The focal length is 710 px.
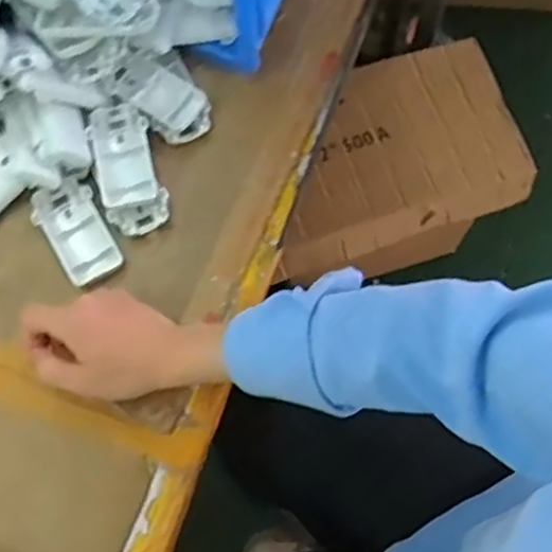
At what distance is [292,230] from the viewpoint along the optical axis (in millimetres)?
1076

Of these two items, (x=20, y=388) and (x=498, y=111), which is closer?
(x=20, y=388)

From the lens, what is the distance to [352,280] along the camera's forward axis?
1.645 ft

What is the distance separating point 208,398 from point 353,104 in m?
0.689

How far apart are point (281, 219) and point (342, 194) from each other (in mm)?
494

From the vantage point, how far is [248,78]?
2.077 feet

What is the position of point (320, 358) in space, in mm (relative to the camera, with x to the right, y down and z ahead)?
(29, 55, 467)

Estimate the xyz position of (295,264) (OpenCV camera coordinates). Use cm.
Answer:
(2.9, -1.7, 108.2)

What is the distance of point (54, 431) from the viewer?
562 mm

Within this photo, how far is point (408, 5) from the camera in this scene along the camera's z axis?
1155 mm

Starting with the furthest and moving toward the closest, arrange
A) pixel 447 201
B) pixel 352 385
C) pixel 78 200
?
pixel 447 201, pixel 78 200, pixel 352 385

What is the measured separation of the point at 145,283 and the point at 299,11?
0.951 feet

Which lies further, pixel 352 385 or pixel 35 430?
pixel 35 430

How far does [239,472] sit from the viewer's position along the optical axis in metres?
0.698

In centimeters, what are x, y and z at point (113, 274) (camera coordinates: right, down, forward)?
(-13.5, 0.0, 59.8)

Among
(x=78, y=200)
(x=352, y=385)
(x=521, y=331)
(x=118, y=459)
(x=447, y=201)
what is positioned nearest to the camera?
(x=521, y=331)

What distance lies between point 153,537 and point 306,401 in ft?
0.550

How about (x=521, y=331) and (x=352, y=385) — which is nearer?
(x=521, y=331)

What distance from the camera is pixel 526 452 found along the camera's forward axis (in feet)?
1.302

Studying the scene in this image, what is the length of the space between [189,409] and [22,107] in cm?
28.6

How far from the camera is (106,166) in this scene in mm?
608

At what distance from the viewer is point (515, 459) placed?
1.349 ft

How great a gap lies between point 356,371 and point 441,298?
73mm
